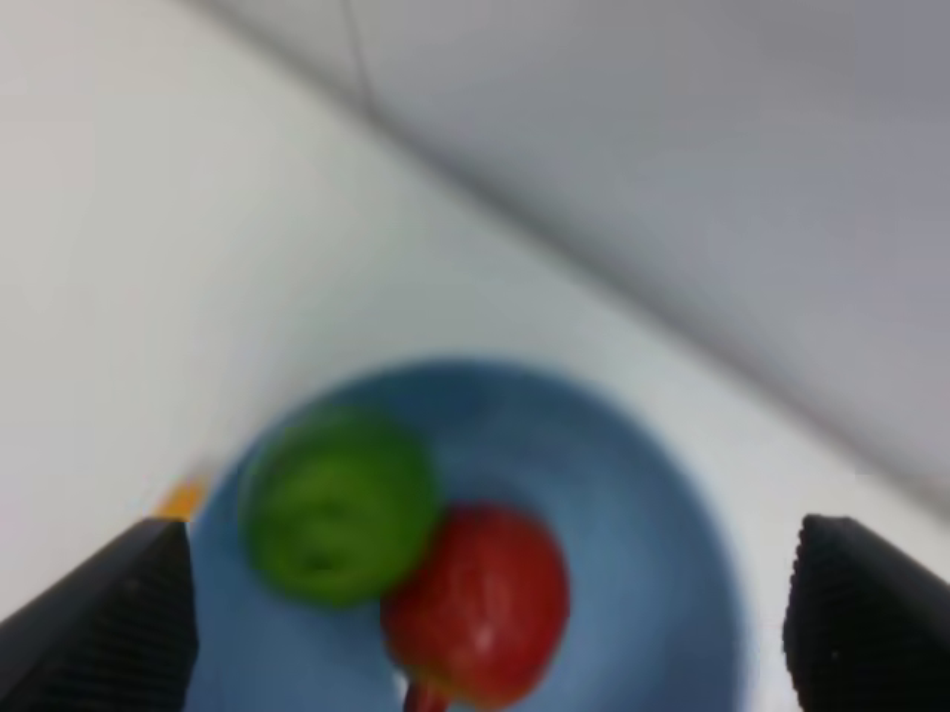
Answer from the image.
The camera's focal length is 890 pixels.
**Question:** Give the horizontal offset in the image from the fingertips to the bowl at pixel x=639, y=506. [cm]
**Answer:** 6.1cm to the right

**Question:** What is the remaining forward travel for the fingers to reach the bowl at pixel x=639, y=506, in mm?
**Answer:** 200mm

